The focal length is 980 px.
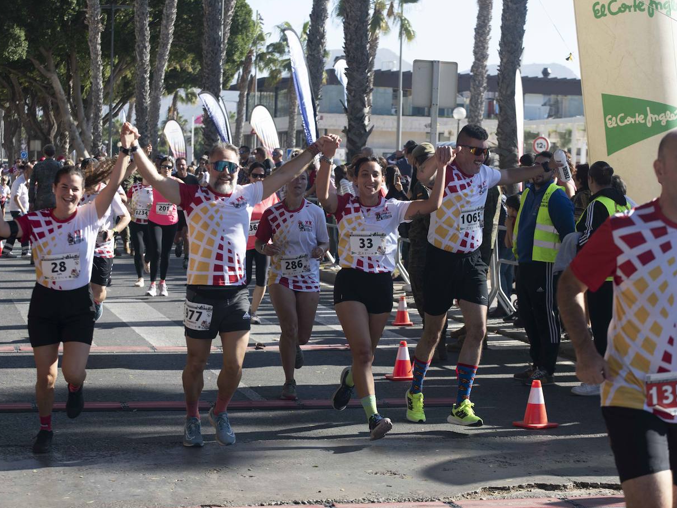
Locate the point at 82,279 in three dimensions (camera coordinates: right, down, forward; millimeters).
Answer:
(-1664, 163, 6409)

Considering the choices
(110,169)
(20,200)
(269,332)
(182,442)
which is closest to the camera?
(182,442)

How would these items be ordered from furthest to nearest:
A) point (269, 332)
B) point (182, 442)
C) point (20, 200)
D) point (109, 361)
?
point (20, 200) > point (269, 332) > point (109, 361) > point (182, 442)

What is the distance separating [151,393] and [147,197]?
724 cm

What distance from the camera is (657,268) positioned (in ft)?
12.2

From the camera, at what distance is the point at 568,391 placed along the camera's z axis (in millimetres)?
8673

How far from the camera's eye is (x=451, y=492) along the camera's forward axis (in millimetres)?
5546

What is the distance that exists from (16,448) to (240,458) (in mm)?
1433

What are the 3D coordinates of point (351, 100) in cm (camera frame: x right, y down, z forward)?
(26, -312, 1997)

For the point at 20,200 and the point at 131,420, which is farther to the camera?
the point at 20,200

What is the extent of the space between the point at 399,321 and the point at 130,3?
4115 centimetres

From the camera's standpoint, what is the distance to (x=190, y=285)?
641 centimetres

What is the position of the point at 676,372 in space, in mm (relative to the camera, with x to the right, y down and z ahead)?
(1280, 451, 3698)

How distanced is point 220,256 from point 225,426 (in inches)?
45.3

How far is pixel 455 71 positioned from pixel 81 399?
8655 millimetres

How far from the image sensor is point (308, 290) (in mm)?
8012

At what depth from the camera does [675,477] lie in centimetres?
377

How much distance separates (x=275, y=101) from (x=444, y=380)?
68453 millimetres

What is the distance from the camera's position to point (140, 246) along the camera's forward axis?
1543 centimetres

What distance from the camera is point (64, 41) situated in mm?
44788

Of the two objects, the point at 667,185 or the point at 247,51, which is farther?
the point at 247,51

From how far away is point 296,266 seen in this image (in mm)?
7979

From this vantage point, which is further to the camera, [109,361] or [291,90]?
[291,90]
